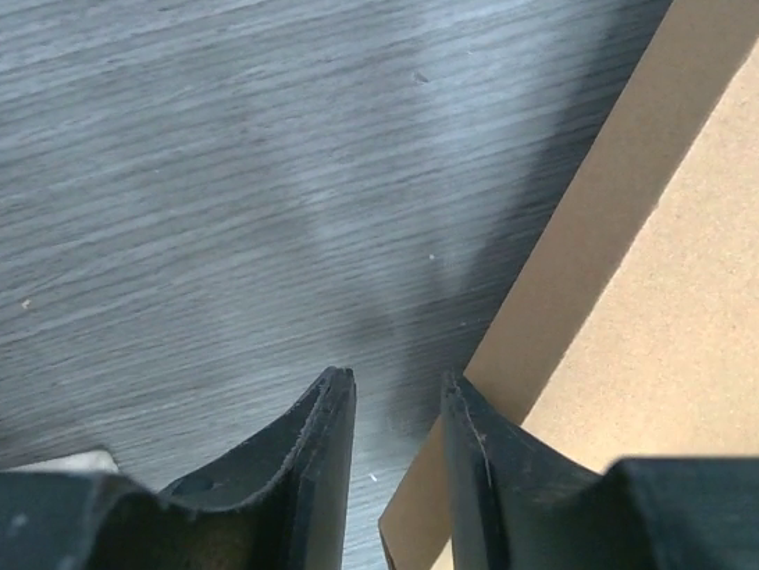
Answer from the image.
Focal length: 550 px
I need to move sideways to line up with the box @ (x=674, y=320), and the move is 0.068 m to the right.
